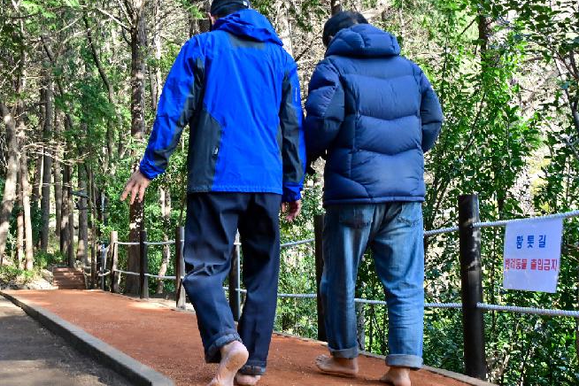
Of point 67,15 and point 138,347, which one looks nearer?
point 138,347

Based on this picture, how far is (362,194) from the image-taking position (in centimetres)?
413

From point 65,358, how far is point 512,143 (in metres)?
4.73

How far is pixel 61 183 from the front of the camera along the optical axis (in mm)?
32833

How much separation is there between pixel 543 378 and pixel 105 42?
76.4 feet

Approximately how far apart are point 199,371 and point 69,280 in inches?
915

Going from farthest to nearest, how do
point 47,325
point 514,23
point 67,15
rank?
point 67,15, point 47,325, point 514,23

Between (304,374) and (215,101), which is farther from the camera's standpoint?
(304,374)

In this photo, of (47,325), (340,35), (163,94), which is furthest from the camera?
(47,325)

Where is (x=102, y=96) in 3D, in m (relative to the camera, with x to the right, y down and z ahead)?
(-5.25, -2.69, 19.50)

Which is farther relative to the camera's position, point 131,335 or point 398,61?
point 131,335

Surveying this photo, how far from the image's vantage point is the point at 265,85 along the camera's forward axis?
3.99 m

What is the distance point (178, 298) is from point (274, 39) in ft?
24.8

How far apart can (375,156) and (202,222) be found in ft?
3.67

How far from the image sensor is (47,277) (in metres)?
25.8

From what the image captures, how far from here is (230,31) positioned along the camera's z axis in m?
4.03

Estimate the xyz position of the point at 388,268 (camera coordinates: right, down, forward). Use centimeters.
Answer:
(58, 45, 431)

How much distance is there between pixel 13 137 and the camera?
828 inches

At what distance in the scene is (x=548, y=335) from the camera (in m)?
6.00

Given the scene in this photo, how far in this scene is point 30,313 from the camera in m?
9.61

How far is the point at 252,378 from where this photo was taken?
398 cm

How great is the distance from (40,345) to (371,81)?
173 inches

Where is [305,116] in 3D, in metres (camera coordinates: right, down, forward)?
(0.09, -0.46, 4.24)
